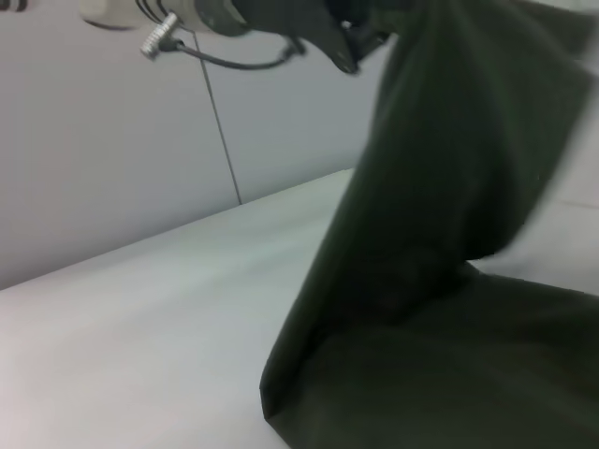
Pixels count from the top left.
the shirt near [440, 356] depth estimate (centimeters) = 38.7
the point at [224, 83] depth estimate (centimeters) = 87.7
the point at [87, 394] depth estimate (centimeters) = 45.4
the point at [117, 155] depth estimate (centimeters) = 82.8
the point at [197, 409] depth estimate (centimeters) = 39.8
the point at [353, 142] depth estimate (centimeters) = 100.5
